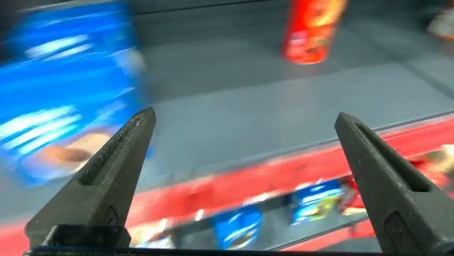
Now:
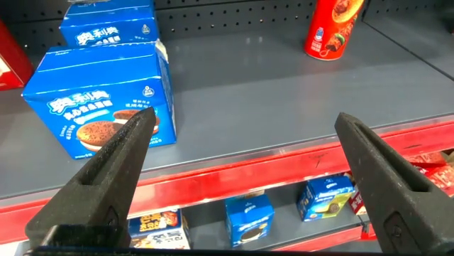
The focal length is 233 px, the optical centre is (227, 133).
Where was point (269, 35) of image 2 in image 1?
[250, 39]
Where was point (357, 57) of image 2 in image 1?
[338, 60]
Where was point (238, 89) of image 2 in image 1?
[219, 96]
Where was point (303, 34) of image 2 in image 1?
[281, 38]
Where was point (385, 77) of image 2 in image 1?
[366, 79]
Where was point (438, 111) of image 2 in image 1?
[418, 113]
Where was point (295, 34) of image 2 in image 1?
[276, 38]
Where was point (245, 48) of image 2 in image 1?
[225, 53]
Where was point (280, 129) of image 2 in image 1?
[262, 137]
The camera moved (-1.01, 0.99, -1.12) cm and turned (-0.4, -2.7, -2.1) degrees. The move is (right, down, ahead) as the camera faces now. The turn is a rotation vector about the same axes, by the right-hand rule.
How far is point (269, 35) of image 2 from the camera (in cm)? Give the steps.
Match in image 1: (250, 39)
Lens distortion: small
Without the rotation = (250, 39) rotated by (0.4, 2.7, 2.1) degrees = (265, 38)
Shift in x = 265 - 269 = -4 px, too small to triangulate
Depth ≈ 44.0 cm
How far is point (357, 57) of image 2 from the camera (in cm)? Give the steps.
Match in image 1: (338, 60)
Lens distortion: small
Without the rotation = (338, 60) rotated by (0.4, 2.7, 2.1) degrees = (355, 61)
Shift in y = 61 - 57 = 4 px, too small to triangulate
Depth ≈ 39.2 cm
